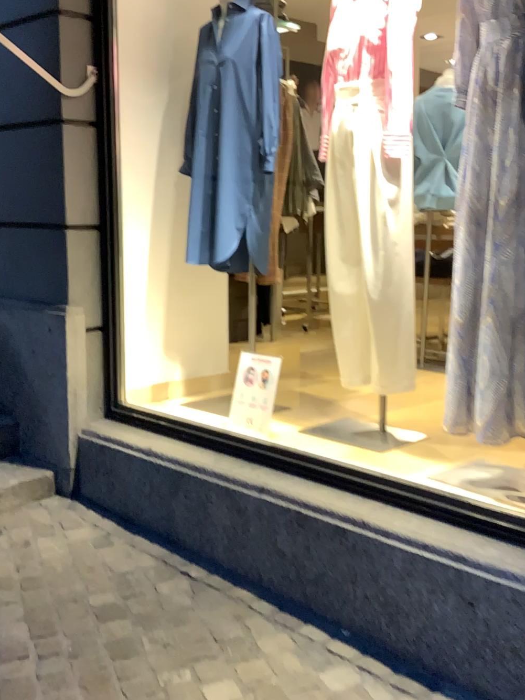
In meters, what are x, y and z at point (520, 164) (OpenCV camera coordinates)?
(0.73, -0.53, 2.33)

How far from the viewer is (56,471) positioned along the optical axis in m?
3.51

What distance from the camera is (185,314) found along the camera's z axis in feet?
12.4

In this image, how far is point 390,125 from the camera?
109 inches

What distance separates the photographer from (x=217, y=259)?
3.38 meters

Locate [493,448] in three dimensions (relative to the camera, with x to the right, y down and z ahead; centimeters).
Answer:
(78, 33, 282)

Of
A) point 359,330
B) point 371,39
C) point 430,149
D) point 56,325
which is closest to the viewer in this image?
point 371,39

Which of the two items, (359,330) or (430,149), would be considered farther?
(430,149)

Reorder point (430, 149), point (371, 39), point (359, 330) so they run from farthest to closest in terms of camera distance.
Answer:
1. point (430, 149)
2. point (359, 330)
3. point (371, 39)

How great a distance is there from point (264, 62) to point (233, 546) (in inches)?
71.0

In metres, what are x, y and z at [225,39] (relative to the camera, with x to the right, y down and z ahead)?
(-0.15, -1.24, 3.28)

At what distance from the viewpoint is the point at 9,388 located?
3712mm

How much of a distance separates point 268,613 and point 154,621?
0.34 m

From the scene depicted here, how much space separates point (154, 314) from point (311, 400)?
78 cm

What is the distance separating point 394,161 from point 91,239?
1261mm

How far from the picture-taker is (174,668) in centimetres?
224

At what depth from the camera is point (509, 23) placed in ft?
7.46

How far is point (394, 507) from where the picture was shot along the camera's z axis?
7.95 feet

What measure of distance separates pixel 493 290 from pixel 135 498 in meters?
1.54

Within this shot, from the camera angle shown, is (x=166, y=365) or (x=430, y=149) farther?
(x=430, y=149)

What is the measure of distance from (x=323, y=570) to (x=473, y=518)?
19.0 inches

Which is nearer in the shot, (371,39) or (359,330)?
(371,39)

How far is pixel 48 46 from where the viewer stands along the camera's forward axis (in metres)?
3.41
